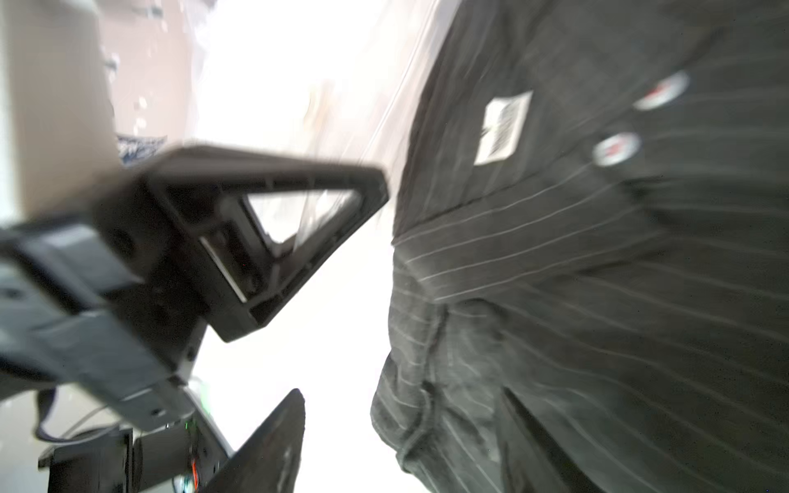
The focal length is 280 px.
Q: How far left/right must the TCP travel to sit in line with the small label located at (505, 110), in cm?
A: 5.6 centimetres right.
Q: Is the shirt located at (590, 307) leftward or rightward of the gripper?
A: Right.
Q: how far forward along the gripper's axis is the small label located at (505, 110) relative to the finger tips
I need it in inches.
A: 3.7 inches.
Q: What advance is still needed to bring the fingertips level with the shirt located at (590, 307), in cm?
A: 3.1 centimetres.
